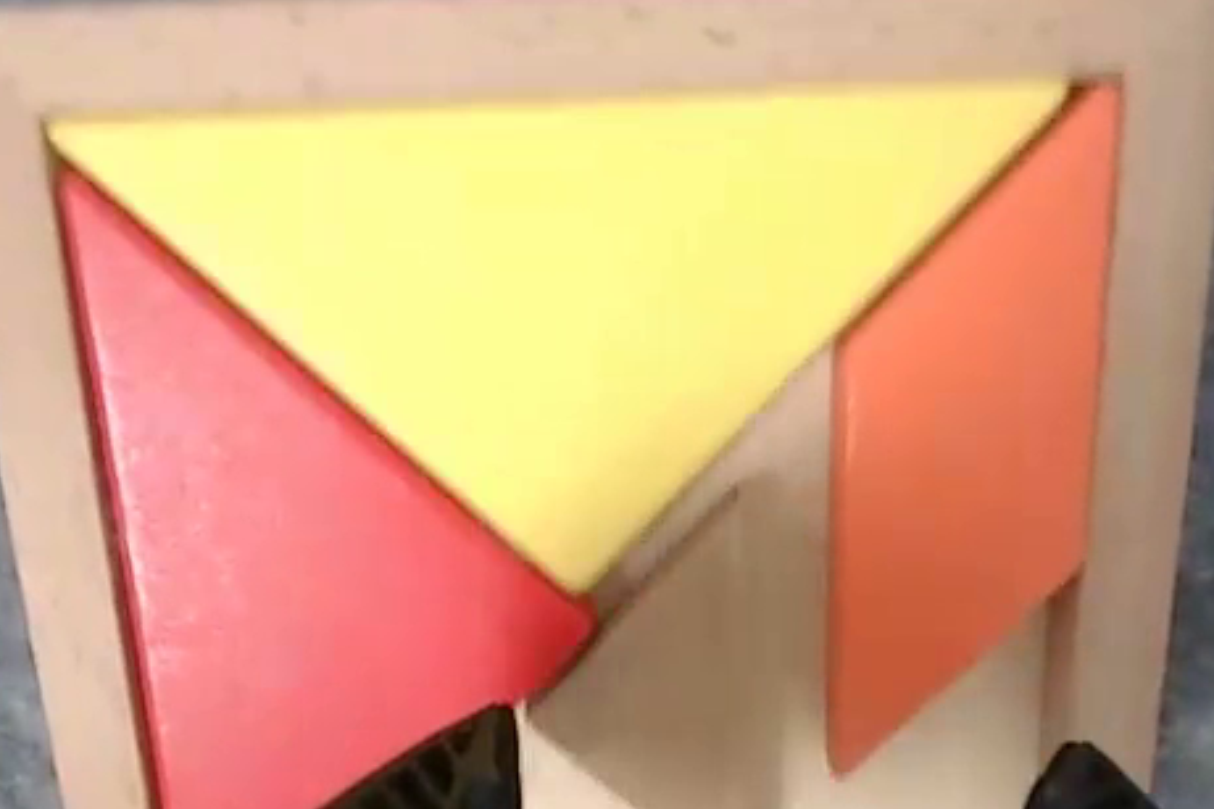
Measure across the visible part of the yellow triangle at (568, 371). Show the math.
True size ≈ 5.0 cm
Opposite edges: (558, 105), (578, 592)
Apparent size = sqrt((578 - 558)^2 + (592 - 105)^2) = 487 px
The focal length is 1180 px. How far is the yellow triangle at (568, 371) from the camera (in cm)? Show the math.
Depth = focal length * true size / apparent size = 1180 * 5.0 / 487 = 12.1 cm
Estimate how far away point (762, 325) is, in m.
0.121
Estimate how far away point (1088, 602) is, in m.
0.128
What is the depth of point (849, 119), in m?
0.115
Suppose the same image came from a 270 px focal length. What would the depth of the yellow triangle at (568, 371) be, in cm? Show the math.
Depth = focal length * true size / apparent size = 270 * 5.0 / 487 = 2.8 cm
